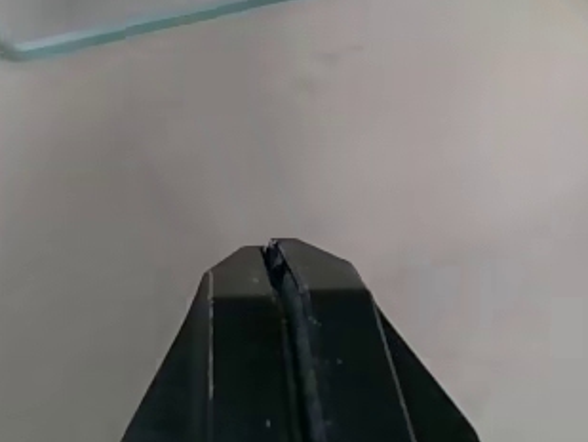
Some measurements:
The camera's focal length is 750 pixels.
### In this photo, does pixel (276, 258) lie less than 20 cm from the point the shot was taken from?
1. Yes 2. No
1

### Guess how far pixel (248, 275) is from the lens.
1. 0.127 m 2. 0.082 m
2

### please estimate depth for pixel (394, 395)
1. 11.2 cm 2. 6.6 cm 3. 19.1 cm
2

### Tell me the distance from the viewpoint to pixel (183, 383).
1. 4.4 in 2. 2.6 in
2

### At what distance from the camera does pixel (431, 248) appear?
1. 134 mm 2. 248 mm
1

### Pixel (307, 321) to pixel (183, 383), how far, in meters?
0.013 m

